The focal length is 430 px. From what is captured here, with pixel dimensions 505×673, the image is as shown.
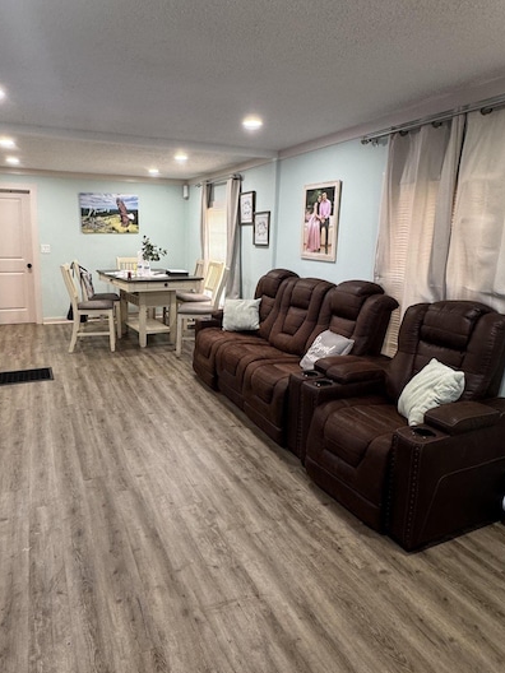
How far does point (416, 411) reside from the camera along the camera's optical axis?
94.9 inches

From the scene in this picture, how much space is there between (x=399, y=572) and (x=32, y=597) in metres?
1.59

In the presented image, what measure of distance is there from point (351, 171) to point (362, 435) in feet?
7.98

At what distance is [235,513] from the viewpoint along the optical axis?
237 cm

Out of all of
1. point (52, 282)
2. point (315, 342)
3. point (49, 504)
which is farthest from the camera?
point (52, 282)

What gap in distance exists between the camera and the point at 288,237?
15.2 feet

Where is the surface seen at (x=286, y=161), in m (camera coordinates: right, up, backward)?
(0.35, 1.91, -4.58)

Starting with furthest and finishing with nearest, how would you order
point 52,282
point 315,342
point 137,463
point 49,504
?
point 52,282 → point 315,342 → point 137,463 → point 49,504

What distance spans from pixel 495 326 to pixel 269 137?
266 centimetres

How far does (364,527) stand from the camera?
233 cm

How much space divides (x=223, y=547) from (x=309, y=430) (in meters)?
0.89

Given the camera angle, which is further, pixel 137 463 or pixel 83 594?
pixel 137 463

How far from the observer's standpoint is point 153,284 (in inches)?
202

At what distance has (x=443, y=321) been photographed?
2.72 metres

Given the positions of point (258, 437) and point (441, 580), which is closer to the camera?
point (441, 580)

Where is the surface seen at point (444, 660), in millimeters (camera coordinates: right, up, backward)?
(672, -1150, -1642)

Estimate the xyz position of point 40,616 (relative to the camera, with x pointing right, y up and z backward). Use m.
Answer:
(-0.84, -1.09, -1.65)

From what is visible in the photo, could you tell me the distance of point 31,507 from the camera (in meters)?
2.28

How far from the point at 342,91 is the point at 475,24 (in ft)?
3.14

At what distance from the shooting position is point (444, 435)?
2.14 m

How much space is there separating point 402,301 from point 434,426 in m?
1.31

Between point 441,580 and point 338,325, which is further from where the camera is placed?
point 338,325

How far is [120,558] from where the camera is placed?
6.48 feet
